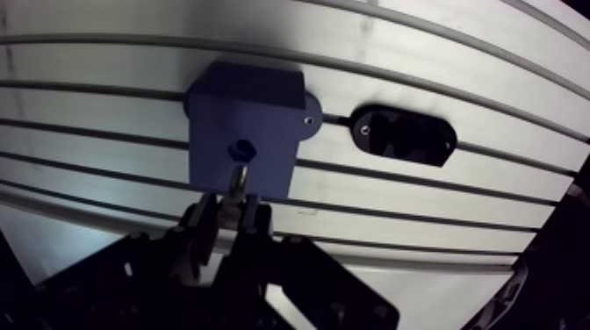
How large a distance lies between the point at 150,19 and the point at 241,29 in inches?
3.02

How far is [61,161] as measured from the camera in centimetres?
31.8

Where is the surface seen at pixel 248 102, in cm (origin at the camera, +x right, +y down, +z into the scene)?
(-2.7, -4.5, 20.6)

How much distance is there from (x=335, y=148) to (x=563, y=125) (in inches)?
10.73

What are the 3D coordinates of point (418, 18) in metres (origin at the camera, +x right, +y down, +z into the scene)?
(0.102, -0.125, 0.237)

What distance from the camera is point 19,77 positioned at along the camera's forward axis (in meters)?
0.26

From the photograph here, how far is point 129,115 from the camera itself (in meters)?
0.29

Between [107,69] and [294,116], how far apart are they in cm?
18.2

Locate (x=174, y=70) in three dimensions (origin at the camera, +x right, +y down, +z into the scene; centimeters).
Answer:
(-9.9, -8.7, 26.2)

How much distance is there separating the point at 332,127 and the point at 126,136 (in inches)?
7.88

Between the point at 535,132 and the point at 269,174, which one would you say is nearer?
the point at 269,174

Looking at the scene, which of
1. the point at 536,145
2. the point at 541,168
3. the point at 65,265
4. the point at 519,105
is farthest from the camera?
the point at 65,265

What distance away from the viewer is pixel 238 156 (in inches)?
9.01

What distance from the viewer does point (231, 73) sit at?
240mm

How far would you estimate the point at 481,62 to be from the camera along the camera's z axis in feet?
0.82

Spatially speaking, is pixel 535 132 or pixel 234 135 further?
pixel 535 132

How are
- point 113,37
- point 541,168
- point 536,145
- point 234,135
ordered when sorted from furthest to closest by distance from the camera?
point 541,168 > point 536,145 > point 113,37 > point 234,135

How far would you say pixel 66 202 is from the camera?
357mm

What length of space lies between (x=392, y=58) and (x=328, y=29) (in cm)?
5.7

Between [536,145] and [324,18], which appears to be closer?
[324,18]

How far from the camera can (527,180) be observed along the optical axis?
0.33 meters

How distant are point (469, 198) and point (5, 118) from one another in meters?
0.55

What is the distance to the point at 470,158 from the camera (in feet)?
1.01
